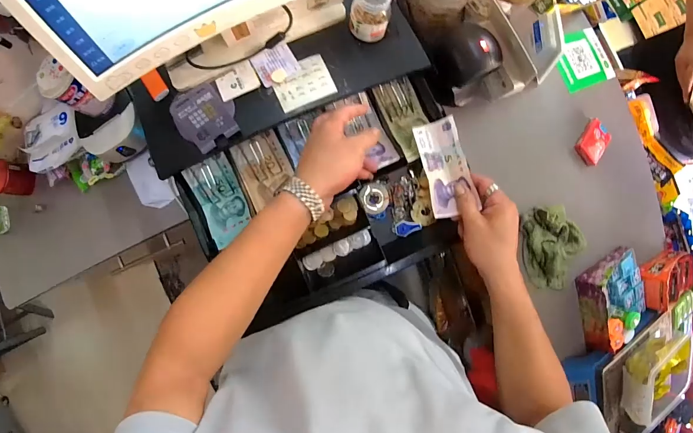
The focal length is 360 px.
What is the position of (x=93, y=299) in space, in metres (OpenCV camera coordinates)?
(-0.981, 0.327, 1.135)

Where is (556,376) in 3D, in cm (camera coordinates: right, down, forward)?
(26.2, 19.4, 35.8)

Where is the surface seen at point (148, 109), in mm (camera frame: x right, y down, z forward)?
(-272, -150, 432)

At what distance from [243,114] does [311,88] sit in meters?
0.096

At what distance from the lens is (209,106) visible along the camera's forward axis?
1.310 feet

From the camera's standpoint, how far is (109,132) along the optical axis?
0.456 meters

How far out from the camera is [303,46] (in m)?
0.455

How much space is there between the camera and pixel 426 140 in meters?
0.477

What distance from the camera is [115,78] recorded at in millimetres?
305

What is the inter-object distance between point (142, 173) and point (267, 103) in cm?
26.7

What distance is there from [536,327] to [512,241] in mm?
108

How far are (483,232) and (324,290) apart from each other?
9.76 inches

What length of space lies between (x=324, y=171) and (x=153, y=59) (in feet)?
0.728

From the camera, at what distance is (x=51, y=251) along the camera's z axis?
0.561 metres

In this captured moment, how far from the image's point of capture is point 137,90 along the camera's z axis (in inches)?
16.93

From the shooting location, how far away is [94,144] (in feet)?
1.502

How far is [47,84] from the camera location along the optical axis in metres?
0.318
